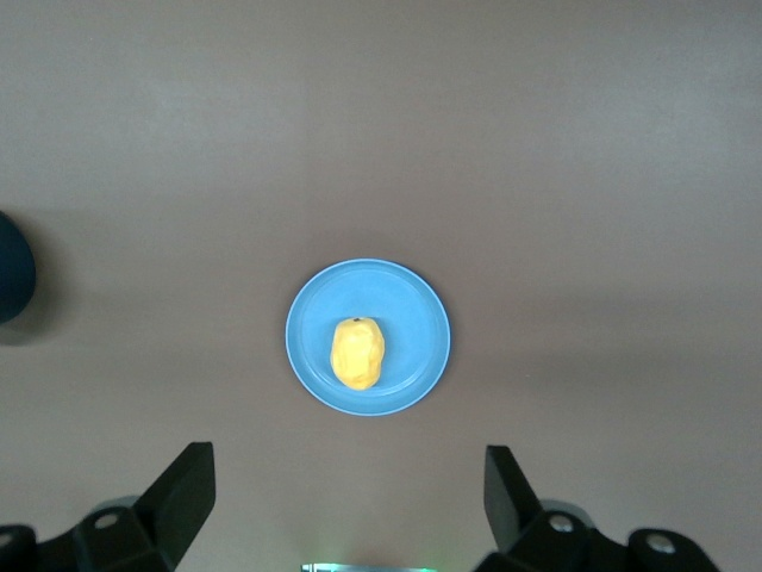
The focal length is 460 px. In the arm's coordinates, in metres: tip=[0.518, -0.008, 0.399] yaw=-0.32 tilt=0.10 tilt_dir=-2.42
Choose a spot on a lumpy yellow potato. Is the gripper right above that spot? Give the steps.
Lumpy yellow potato: pixel (358, 339)
Spot straight below the gripper: (388, 271)
Gap right in the picture ≈ -0.032 m
Gap up in the picture ≈ -0.071 m
Picture right, in the arm's axes = (cos(yaw), sin(yaw)) = (cos(-0.32), sin(-0.32)) = (0.949, -0.315)
Picture up, in the arm's axes = (-sin(yaw), cos(yaw)) = (0.315, 0.949)
Move = gap right * picture right + gap up * picture up = -0.032 * (0.949, -0.315) + (-0.071) * (0.315, 0.949) = (-0.053, -0.057) m
Goal = tip + move = (0.518, -0.008) + (-0.053, -0.057) = (0.465, -0.065) m
Length of the move = sqrt((-0.053)^2 + (-0.057)^2) = 0.078 m
Lined up (within 0.02 m)? 0.078 >= 0.02, so no
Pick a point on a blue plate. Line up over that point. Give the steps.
Blue plate: pixel (374, 288)
Spot straight below the gripper: (388, 271)
Gap right in the picture ≈ -0.017 m
Gap up in the picture ≈ -0.022 m
Picture right, in the arm's axes = (cos(yaw), sin(yaw)) = (cos(-0.32), sin(-0.32)) = (0.949, -0.315)
Picture up, in the arm's axes = (-sin(yaw), cos(yaw)) = (0.315, 0.949)
Move = gap right * picture right + gap up * picture up = -0.017 * (0.949, -0.315) + (-0.022) * (0.315, 0.949) = (-0.023, -0.016) m
Goal = tip + move = (0.518, -0.008) + (-0.023, -0.016) = (0.495, -0.024) m
Length of the move = sqrt((-0.023)^2 + (-0.016)^2) = 0.028 m
Lined up before moving (within 0.02 m)? 0.028 >= 0.02, so no
